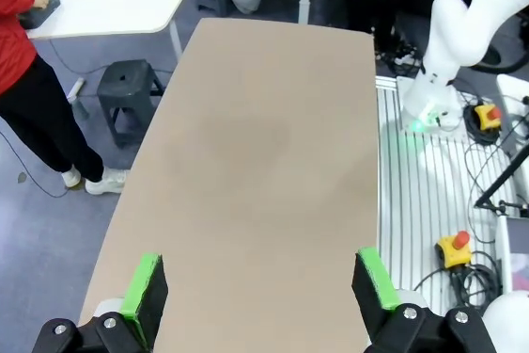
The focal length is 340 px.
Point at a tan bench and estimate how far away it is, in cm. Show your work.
Position in the image: (270, 151)
Opposite edges: (123, 193), (377, 219)
Size in pixels = √((377 - 123)² + (219 - 193)²) = 255 px
Physical size ≈ 59.6 cm
Distance from the camera = focal length · physical size / size in pixels = 340 · 59.6 / 255 = 79.5 cm
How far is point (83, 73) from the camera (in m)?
2.29
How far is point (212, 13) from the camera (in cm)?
251.7
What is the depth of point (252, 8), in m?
2.37
